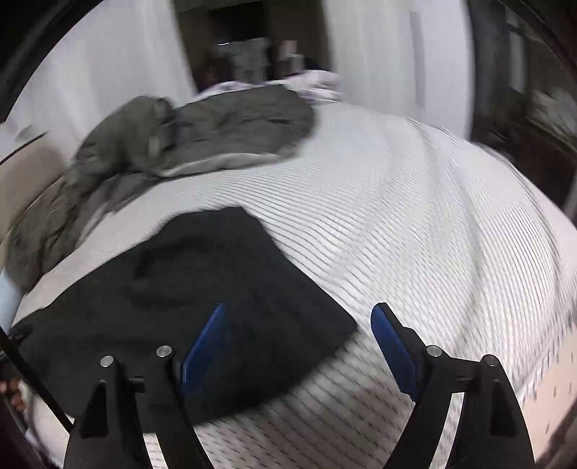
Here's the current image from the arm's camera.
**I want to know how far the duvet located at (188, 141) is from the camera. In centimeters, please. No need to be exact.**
About 58 centimeters.

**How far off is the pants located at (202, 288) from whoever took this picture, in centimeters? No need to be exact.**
Maybe 21 centimeters.

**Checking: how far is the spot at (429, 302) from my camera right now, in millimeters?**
That's 180 millimeters.

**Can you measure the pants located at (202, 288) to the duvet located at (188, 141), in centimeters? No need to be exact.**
About 57 centimeters, straight-line.

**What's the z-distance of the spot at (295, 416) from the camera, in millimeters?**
Close to 132 millimeters.

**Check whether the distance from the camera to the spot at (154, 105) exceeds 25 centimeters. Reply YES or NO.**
YES

